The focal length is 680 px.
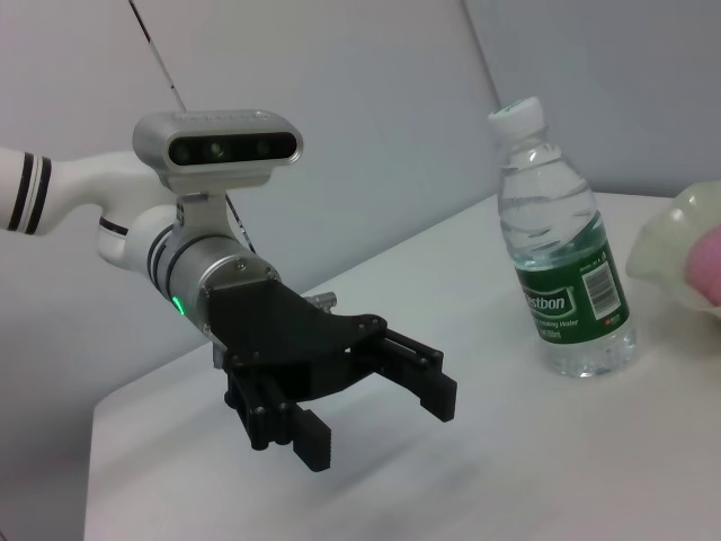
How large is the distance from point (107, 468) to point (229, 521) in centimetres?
20.8

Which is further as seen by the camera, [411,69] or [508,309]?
[411,69]

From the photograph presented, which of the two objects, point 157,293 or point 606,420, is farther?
point 157,293

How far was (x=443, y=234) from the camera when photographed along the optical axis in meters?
0.858

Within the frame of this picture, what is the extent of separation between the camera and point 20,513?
78.9 centimetres

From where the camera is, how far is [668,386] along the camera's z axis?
40.5 centimetres

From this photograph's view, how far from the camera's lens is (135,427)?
26.47 inches

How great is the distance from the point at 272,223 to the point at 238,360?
548mm

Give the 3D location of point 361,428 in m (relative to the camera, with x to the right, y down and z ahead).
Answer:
(-0.005, 0.114, 0.498)

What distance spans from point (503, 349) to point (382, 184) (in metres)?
0.417

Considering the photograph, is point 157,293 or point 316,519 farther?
point 157,293

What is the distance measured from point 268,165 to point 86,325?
0.506m

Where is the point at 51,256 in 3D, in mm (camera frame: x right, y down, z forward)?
(-348, -17, 755)

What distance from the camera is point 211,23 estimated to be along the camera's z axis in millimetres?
780

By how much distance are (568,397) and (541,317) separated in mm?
53

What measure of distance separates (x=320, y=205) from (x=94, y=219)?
0.874 feet

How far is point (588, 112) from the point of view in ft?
2.444

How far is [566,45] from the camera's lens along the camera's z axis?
2.388 feet

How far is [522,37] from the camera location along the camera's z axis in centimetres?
78.8

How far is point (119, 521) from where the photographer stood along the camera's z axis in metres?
0.516

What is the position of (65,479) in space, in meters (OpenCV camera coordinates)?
(-0.352, 0.242, 0.803)

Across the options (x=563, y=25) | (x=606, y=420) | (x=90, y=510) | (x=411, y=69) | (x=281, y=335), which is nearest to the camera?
(x=281, y=335)

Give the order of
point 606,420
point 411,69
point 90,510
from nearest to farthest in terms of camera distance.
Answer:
1. point 606,420
2. point 90,510
3. point 411,69
